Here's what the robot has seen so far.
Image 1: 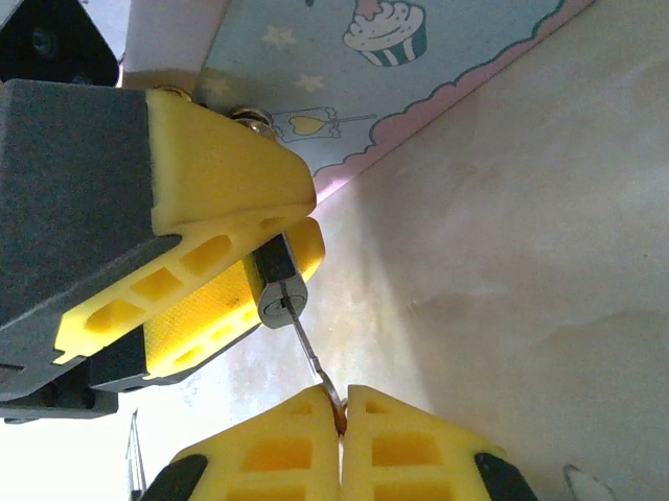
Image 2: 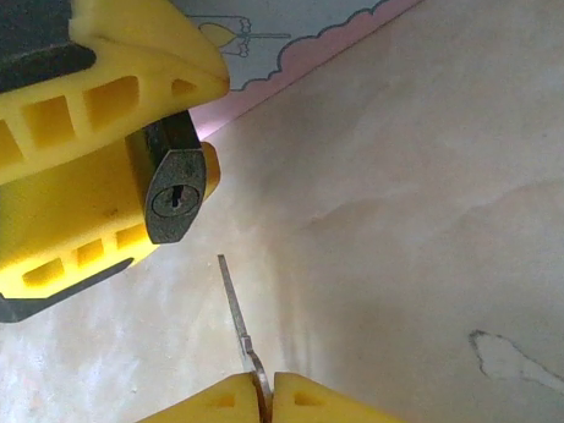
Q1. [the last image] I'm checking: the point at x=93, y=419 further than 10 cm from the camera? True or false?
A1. True

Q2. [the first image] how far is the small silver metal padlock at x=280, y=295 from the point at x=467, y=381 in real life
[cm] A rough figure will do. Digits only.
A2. 5

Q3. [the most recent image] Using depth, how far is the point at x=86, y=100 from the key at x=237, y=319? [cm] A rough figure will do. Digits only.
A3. 7

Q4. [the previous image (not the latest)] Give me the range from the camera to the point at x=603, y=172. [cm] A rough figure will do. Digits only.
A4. 7

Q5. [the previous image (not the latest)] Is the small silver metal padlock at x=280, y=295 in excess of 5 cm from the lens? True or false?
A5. True

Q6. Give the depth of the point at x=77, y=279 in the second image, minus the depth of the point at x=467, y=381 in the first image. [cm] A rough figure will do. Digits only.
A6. 3

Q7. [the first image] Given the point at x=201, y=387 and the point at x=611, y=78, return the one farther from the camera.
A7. point at x=201, y=387

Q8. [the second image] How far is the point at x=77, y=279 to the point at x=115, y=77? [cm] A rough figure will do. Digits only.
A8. 6

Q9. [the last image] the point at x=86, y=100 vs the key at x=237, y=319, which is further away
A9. key at x=237, y=319

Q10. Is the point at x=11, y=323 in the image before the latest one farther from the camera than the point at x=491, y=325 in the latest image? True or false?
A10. False

